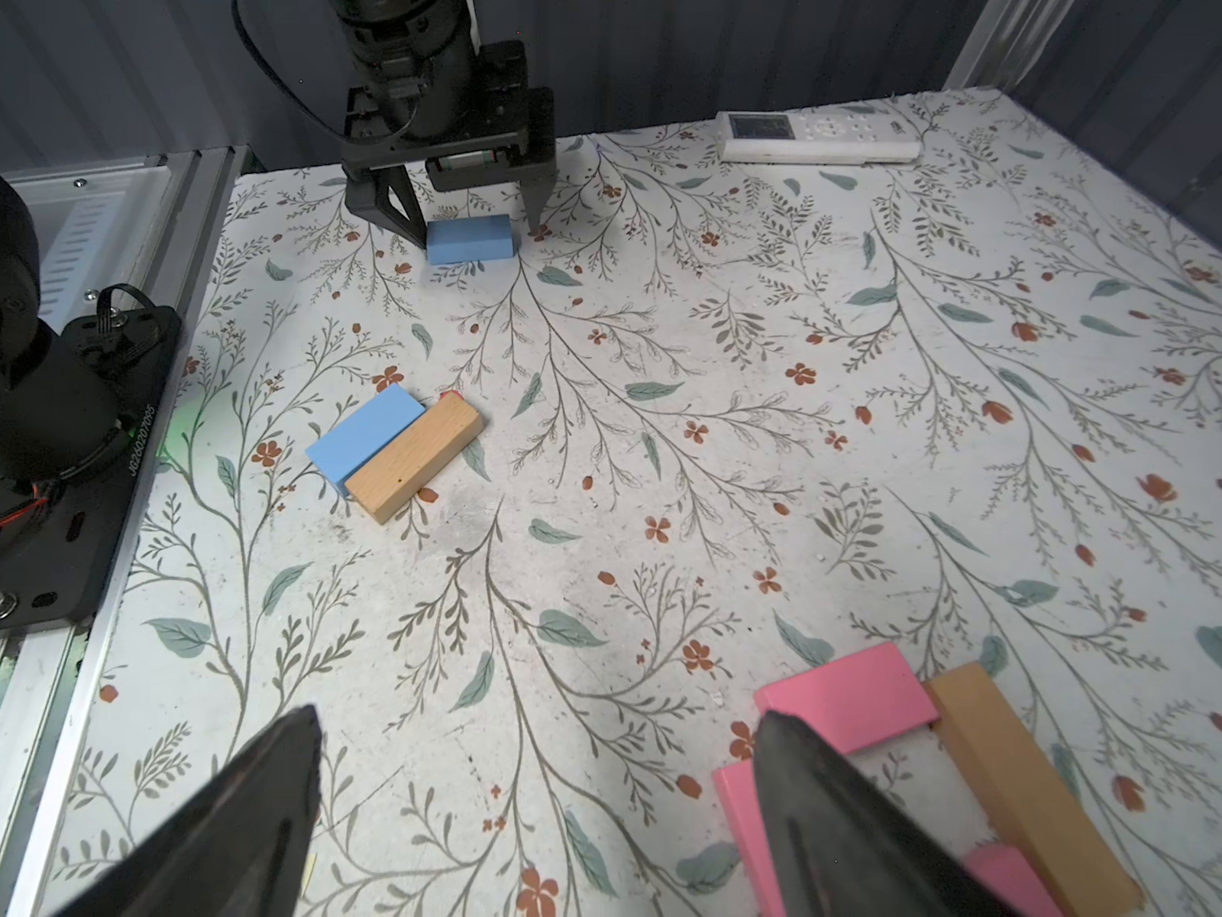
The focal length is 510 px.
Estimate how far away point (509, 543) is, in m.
0.256
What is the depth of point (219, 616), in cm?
24.0
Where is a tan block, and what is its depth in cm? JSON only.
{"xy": [1007, 777], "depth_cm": 18.8}
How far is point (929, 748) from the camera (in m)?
0.205
